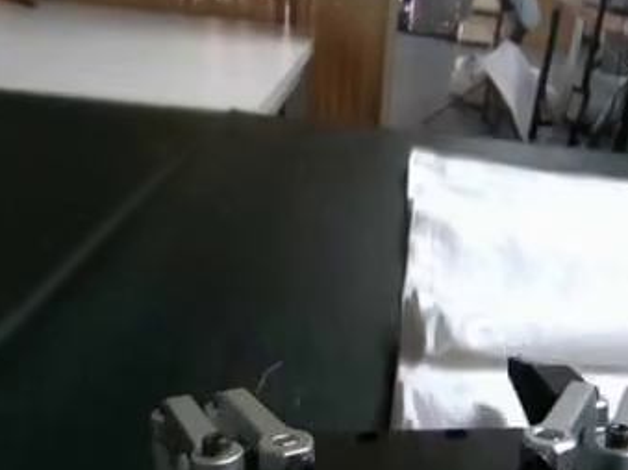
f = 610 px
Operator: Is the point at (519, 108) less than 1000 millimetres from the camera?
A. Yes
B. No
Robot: B. No
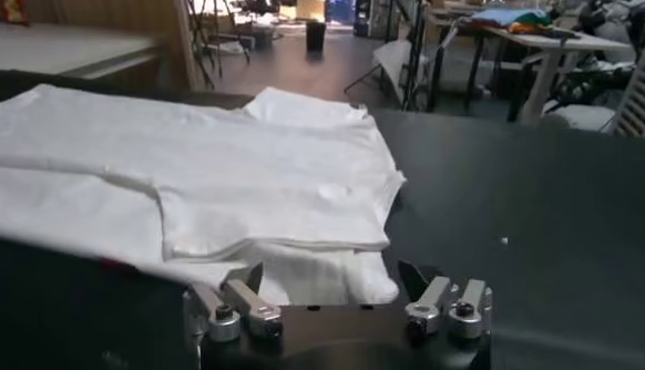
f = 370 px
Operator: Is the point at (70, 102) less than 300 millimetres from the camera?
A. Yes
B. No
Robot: B. No
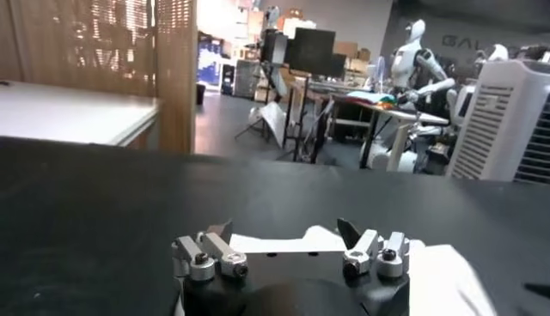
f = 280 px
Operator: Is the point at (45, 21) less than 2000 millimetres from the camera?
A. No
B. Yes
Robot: B. Yes
